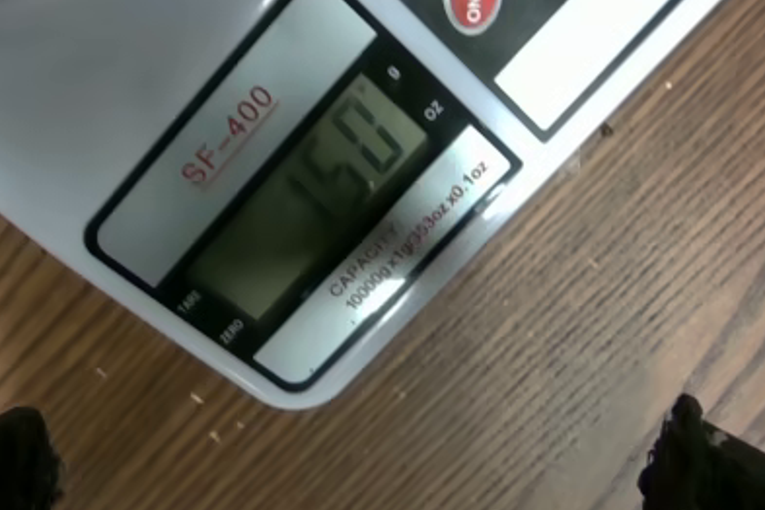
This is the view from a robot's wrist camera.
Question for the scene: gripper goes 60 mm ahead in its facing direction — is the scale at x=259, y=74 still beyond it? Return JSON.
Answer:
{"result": false}
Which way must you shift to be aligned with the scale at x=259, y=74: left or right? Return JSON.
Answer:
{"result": "left"}
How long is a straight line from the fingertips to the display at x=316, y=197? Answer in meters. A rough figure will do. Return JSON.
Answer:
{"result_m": 0.05}
